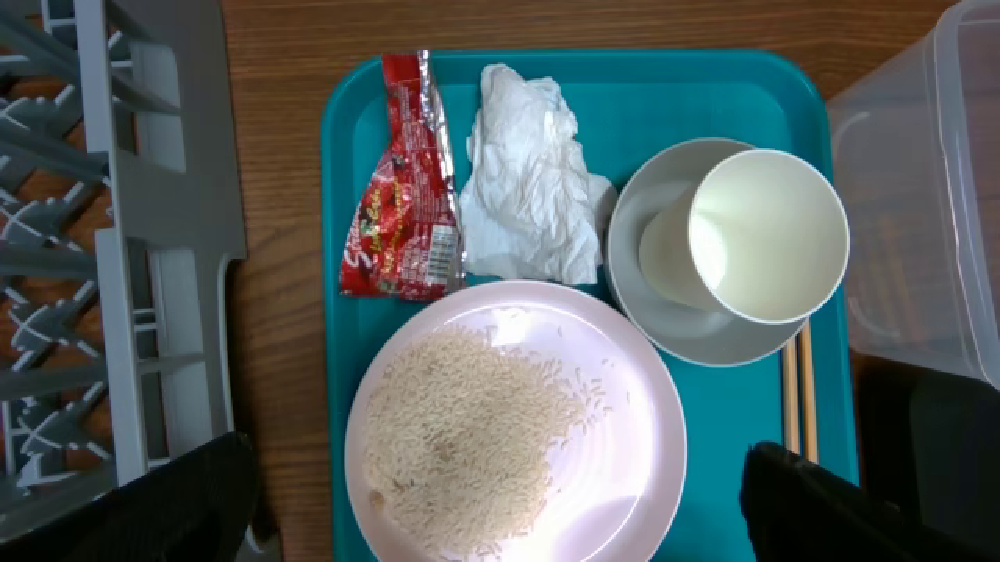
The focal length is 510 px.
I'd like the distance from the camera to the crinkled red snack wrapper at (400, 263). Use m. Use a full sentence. Measured from the camera, the crinkled red snack wrapper at (400, 263) is 0.282 m away.
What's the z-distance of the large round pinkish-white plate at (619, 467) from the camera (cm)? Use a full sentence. The z-distance from the camera to the large round pinkish-white plate at (619, 467) is 29.4 cm.
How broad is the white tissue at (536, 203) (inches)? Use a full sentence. From the image, the width of the white tissue at (536, 203) is estimated at 3.2 in.
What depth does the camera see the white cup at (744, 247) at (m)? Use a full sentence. From where the picture was taken, the white cup at (744, 247) is about 0.280 m away.
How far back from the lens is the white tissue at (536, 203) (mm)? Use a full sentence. Looking through the camera, the white tissue at (536, 203) is about 274 mm away.
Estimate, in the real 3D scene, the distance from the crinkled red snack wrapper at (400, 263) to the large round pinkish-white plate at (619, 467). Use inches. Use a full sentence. The Euclidean distance from the crinkled red snack wrapper at (400, 263) to the large round pinkish-white plate at (619, 467) measures 6.8 in.
